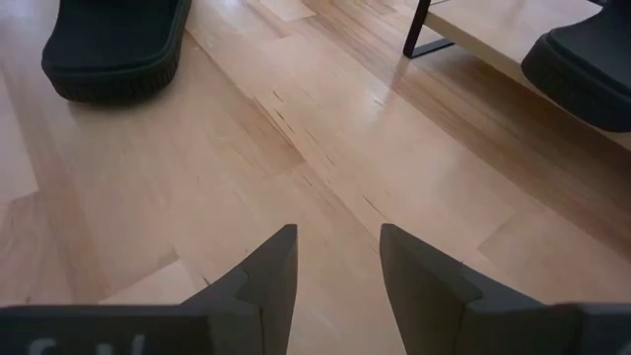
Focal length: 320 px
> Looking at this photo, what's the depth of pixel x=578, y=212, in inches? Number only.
8.1
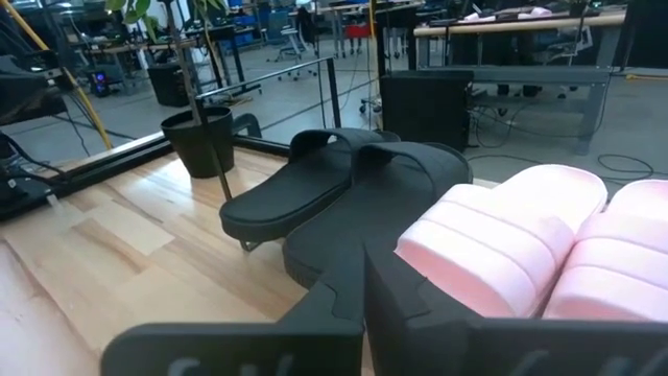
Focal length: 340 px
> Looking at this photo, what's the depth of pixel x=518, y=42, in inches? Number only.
118.2
